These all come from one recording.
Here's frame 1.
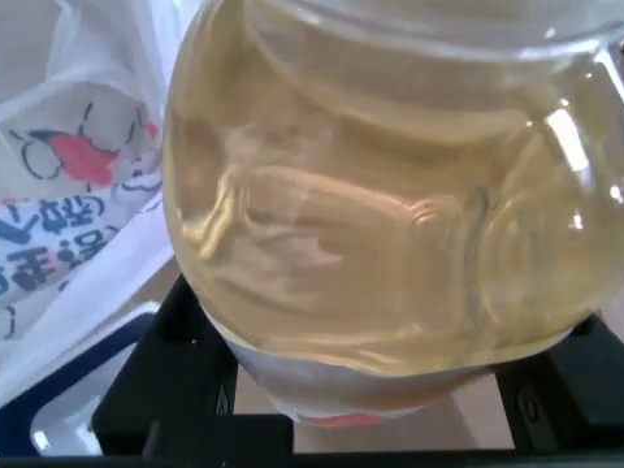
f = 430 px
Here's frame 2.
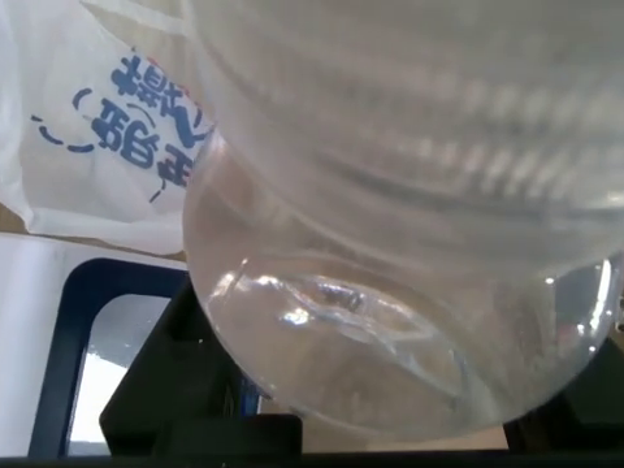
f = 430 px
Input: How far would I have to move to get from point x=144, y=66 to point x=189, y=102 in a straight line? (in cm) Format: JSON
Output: {"answer_cm": 3.0}
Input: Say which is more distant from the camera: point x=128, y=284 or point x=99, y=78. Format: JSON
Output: {"answer": "point x=99, y=78"}
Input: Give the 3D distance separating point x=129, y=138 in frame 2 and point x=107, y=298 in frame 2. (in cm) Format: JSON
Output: {"answer_cm": 9.2}
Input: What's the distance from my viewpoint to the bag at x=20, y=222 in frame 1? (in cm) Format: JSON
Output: {"answer_cm": 26.3}
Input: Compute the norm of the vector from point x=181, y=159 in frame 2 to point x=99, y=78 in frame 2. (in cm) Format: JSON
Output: {"answer_cm": 5.6}
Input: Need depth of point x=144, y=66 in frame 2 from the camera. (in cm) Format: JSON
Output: {"answer_cm": 21.8}
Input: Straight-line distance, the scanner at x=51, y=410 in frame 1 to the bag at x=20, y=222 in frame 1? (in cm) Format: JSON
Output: {"answer_cm": 12.1}
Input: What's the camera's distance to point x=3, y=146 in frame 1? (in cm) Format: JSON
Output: {"answer_cm": 27.3}
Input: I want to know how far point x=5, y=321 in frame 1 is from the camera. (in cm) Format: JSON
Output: {"answer_cm": 21.4}
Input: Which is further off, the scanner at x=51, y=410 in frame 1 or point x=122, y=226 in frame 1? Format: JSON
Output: {"answer": "point x=122, y=226 in frame 1"}
